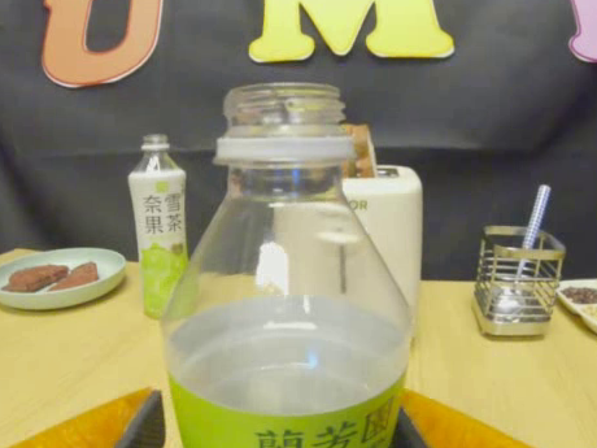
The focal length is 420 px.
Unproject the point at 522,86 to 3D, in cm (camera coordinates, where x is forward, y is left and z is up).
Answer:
(55.8, -35.6, 24.9)

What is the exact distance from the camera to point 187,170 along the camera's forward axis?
0.690 m

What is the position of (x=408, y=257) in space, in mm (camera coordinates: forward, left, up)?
(360, -97, -34)

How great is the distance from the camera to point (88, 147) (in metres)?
0.705

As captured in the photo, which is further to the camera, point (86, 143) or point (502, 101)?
point (86, 143)

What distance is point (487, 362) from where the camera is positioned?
0.334 metres

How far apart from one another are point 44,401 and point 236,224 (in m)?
0.294

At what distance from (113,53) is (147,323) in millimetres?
589

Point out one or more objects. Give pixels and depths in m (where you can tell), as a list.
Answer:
- clear bottle (283, 365)
- straw (519, 279): 0.383 m
- white appliance (393, 236): 0.356 m

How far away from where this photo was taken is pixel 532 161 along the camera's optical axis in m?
0.582

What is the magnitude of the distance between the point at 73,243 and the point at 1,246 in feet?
0.743

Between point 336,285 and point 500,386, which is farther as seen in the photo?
point 500,386

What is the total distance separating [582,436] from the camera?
0.208m

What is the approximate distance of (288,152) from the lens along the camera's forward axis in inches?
4.00

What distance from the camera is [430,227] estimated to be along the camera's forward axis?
640 millimetres

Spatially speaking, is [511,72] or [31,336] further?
[511,72]

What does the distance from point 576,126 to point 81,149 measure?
0.877 m

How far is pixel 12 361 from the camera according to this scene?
314 mm
